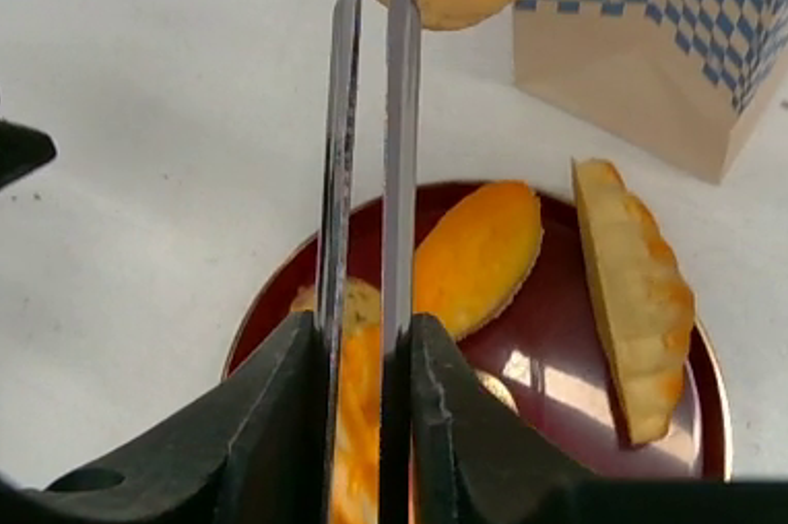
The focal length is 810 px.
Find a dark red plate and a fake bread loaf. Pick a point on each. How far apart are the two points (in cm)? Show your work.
Dark red plate: pixel (535, 357), depth: about 49.5 cm
Fake bread loaf: pixel (640, 296), depth: about 44.8 cm
Gap across the image: about 6.5 cm
Depth gap = 49.5 - 44.8 = 4.7 cm
Total distance = sqrt(gap across the image^2 + depth gap^2) = sqrt(6.5^2 + 4.7^2) = 8.0 cm
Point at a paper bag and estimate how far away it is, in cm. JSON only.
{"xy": [665, 42], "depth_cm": 40.7}
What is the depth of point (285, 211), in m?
0.563
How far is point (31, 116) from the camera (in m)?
0.632
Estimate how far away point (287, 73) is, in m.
0.593
